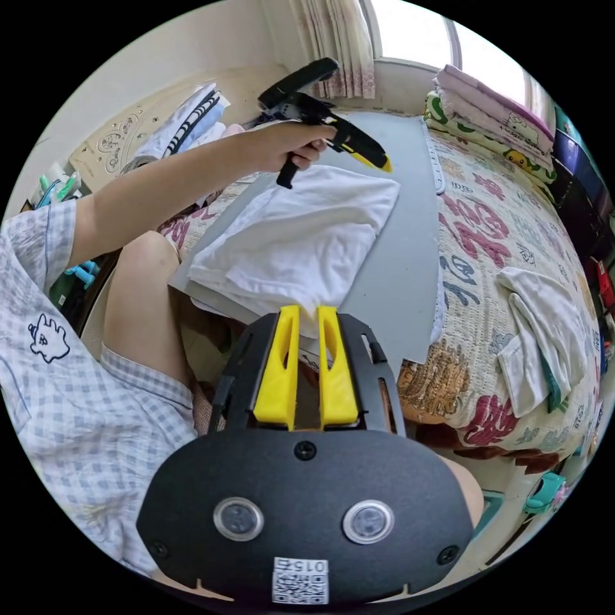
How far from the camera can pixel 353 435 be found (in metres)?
0.047

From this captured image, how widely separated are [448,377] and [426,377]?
1.65 inches

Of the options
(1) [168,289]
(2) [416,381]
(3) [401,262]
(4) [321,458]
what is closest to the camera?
(4) [321,458]

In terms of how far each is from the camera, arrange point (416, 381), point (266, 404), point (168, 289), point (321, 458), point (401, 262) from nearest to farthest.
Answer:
1. point (321, 458)
2. point (266, 404)
3. point (416, 381)
4. point (401, 262)
5. point (168, 289)

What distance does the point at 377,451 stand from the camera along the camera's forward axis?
42 mm

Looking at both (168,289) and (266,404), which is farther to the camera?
(168,289)

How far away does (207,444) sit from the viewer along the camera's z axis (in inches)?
1.70

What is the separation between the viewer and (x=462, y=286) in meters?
0.288

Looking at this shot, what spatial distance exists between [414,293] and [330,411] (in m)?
0.281

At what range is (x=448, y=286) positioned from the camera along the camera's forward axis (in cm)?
29.1

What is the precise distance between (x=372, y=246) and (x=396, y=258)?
50 millimetres

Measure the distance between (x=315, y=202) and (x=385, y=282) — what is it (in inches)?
9.56

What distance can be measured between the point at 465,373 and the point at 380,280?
21.8cm

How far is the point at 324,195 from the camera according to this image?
0.374 metres

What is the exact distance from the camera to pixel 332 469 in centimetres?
3.9

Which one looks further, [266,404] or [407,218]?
[407,218]

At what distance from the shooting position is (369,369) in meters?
0.075

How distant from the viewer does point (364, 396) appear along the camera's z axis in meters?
0.065

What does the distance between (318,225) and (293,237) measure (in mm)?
58

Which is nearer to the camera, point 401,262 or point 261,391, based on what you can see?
point 261,391

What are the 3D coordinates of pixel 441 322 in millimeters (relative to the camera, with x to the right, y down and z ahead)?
(226, 18, 260)

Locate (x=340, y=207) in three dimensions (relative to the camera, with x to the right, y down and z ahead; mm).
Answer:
(70, -227, 354)

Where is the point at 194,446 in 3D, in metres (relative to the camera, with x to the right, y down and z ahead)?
(-0.037, 0.043, 0.042)
